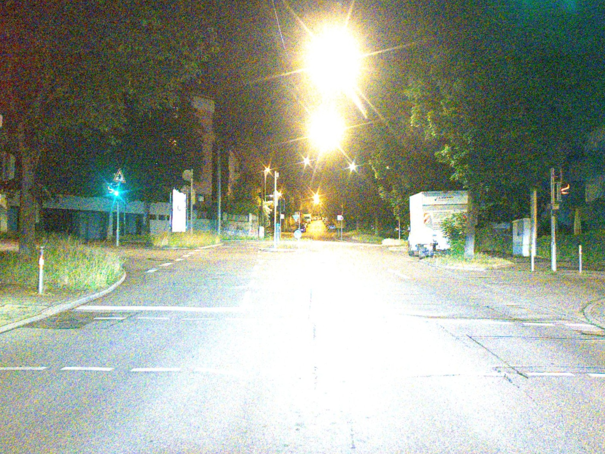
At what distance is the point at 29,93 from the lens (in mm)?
18937

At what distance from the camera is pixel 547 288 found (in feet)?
55.7

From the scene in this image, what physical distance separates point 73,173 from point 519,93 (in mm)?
28937

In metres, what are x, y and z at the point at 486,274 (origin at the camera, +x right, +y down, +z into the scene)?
(5.97, 1.48, 22.30)

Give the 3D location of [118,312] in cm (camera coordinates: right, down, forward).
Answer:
(-321, 142, 1231)

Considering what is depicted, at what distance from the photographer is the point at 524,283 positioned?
18602mm

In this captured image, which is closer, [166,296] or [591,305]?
[591,305]

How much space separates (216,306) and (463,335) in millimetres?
5146

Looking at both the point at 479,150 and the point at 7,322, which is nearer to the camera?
the point at 7,322

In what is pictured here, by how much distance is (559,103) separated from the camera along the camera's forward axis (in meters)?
24.9

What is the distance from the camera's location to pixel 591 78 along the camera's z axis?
26501 mm

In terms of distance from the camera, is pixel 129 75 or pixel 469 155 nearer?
pixel 129 75

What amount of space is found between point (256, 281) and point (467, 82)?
11918mm

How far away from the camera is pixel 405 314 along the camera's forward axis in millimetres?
12049

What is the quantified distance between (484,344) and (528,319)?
9.66 ft

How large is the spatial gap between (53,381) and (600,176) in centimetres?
4436

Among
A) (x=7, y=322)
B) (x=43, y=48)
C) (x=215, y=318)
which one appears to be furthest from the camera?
(x=43, y=48)

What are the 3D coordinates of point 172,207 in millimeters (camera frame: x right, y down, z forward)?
(-9906, -1450, 53687)

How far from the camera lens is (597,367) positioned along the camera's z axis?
24.8ft

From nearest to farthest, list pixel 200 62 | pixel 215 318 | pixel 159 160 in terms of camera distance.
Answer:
pixel 215 318, pixel 200 62, pixel 159 160

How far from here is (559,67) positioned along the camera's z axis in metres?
25.0

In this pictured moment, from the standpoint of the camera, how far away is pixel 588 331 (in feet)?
34.7

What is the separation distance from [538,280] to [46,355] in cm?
1490
